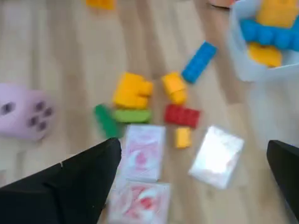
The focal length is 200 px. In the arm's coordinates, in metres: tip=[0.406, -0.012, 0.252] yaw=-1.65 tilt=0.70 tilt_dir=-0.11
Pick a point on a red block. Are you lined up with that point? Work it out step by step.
Red block: at (182, 116)
Going straight down, the gripper lands at: (178, 174)
Offset right in the image ≈ 0.006 m
Offset up in the image ≈ 0.099 m
Image right, in the arm's axes = (cos(yaw), sin(yaw)) = (cos(-1.65), sin(-1.65)) = (-0.079, -0.997)
Image up, in the arm's axes = (-sin(yaw), cos(yaw)) = (0.997, -0.079)
Move = offset right × image right + offset up × image up = 0.006 × (-0.079, -0.997) + 0.099 × (0.997, -0.079) = (0.098, -0.014) m
Target = tip + move = (0.406, -0.012) + (0.098, -0.014) = (0.504, -0.026) m
Length of the move = √(0.098² + (-0.014)²) = 0.099 m
Lined up (within 0.02 m)? 0.099 ≥ 0.02, so no
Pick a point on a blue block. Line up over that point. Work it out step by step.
Blue block: at (199, 61)
Going straight down, the gripper lands at: (178, 174)
Offset right in the image ≈ 0.042 m
Offset up in the image ≈ 0.218 m
Image right, in the arm's axes = (cos(yaw), sin(yaw)) = (cos(-1.65), sin(-1.65)) = (-0.079, -0.997)
Image up, in the arm's axes = (-sin(yaw), cos(yaw)) = (0.997, -0.079)
Move = offset right × image right + offset up × image up = 0.042 × (-0.079, -0.997) + 0.218 × (0.997, -0.079) = (0.214, -0.059) m
Target = tip + move = (0.406, -0.012) + (0.214, -0.059) = (0.620, -0.071) m
Length of the move = √(0.214² + (-0.059)²) = 0.222 m
Lined up before the move (within 0.02 m)? 0.222 ≥ 0.02, so no
